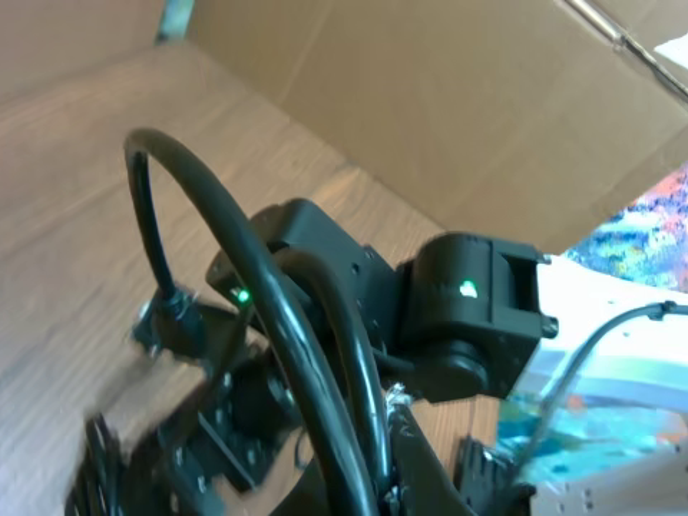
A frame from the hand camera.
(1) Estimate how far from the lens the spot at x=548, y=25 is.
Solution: about 0.652 m
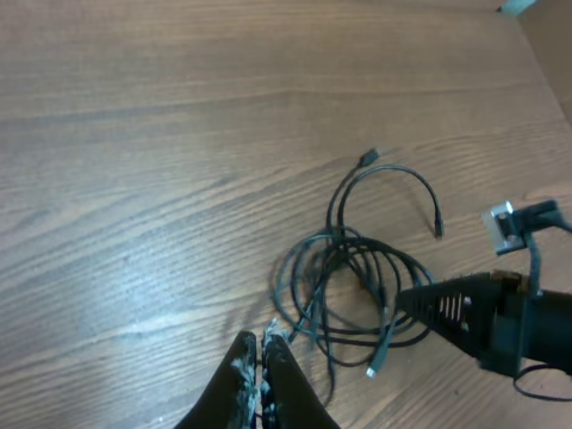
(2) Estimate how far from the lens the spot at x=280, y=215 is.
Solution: about 0.441 m
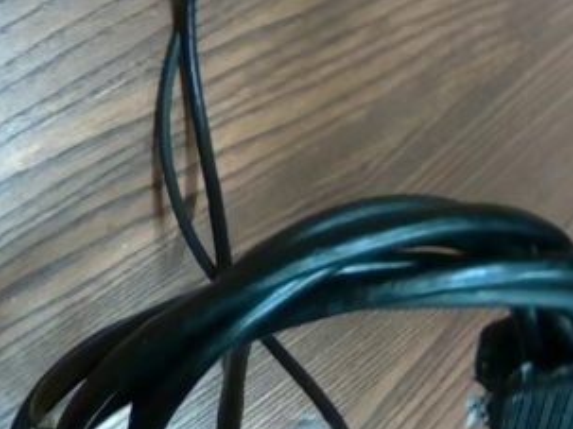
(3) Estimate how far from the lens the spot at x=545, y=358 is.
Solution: about 0.116 m
